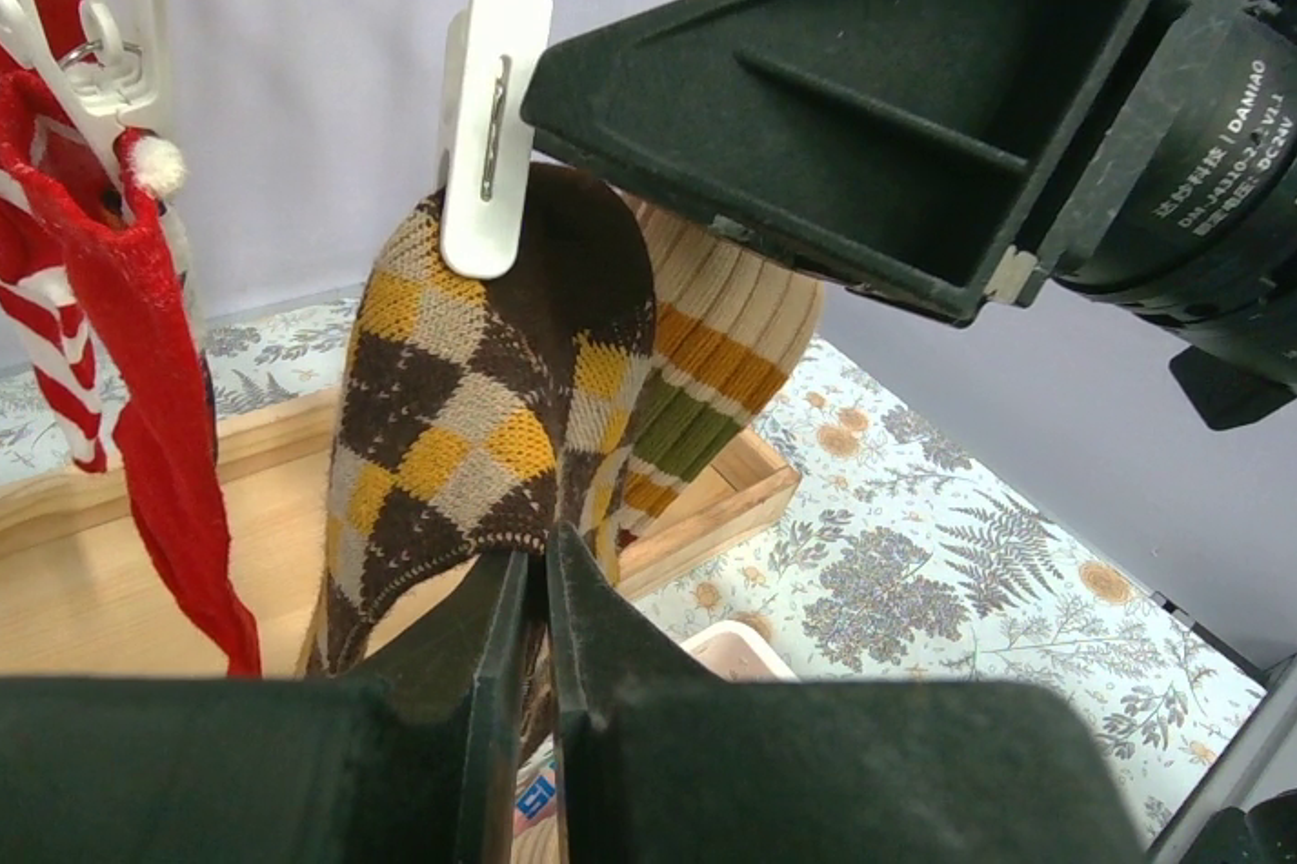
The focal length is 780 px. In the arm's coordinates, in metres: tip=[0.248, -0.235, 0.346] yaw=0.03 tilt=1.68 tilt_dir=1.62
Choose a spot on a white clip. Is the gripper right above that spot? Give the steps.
White clip: at (497, 37)
Going straight down, the gripper lands at: (539, 534)
Error right in the picture ≈ -0.018 m
Error up in the picture ≈ 0.051 m
Picture right, in the arm's axes = (cos(yaw), sin(yaw)) = (cos(0.03), sin(0.03)) = (1.000, 0.030)
Picture up, in the arm's axes = (-sin(yaw), cos(yaw)) = (-0.030, 1.000)
Move = error right × picture right + error up × picture up = -0.018 × (1.000, 0.030) + 0.051 × (-0.030, 1.000) = (-0.020, 0.050) m
Target = tip + move = (0.248, -0.235) + (-0.020, 0.050) = (0.228, -0.185) m
Distance to move = √((-0.020)² + 0.050²) = 0.054 m
Lined up (within 0.02 m)? 0.054 ≥ 0.02, so no
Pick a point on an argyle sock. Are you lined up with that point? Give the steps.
Argyle sock: at (497, 368)
Going straight down, the gripper lands at: (539, 534)
Error right in the picture ≈ -0.012 m
Error up in the picture ≈ 0.016 m
Picture right, in the arm's axes = (cos(yaw), sin(yaw)) = (cos(0.03), sin(0.03)) = (1.000, 0.030)
Picture up, in the arm's axes = (-sin(yaw), cos(yaw)) = (-0.030, 1.000)
Move = error right × picture right + error up × picture up = -0.012 × (1.000, 0.030) + 0.016 × (-0.030, 1.000) = (-0.012, 0.016) m
Target = tip + move = (0.248, -0.235) + (-0.012, 0.016) = (0.236, -0.219) m
Distance to move = √((-0.012)² + 0.016²) = 0.02000 m
Lined up (within 0.02 m)? 0.02000 ≥ 0.02, so no
